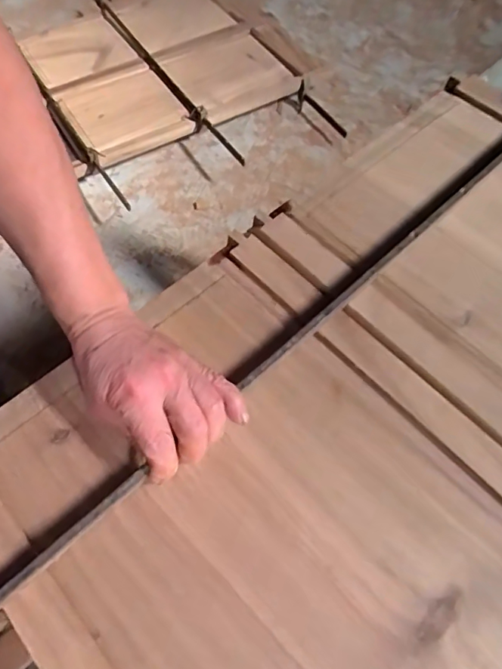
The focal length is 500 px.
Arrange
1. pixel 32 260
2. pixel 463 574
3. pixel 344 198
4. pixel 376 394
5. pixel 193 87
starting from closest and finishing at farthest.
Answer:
pixel 32 260
pixel 463 574
pixel 376 394
pixel 344 198
pixel 193 87

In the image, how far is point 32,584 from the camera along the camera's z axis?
1.062 ft

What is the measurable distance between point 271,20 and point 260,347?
68.64 inches

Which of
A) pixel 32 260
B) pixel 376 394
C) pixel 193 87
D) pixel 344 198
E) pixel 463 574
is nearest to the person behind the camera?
pixel 32 260

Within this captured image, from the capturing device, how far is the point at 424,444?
16.10 inches

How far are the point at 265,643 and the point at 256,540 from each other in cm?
6.3

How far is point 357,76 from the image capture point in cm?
183.4

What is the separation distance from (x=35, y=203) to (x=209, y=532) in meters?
0.26

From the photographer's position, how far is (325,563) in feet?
1.18

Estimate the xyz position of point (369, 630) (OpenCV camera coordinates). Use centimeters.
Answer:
(7.4, 19.5, 34.5)

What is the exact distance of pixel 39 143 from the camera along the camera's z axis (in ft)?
0.99

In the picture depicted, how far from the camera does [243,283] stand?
0.46 meters

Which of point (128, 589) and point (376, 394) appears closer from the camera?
point (128, 589)

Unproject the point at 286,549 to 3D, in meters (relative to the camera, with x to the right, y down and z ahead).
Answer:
(0.021, 0.151, 0.359)

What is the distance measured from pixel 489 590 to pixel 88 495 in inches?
11.23

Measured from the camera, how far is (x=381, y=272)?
0.47 meters

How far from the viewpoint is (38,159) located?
303 millimetres

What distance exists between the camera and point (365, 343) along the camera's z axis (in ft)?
1.44

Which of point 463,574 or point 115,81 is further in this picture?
point 115,81

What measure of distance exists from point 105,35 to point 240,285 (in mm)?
1653

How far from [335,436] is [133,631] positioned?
201 millimetres

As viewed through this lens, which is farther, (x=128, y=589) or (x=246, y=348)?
(x=246, y=348)

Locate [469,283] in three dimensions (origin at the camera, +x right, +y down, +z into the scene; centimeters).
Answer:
(18.9, -4.6, 47.5)
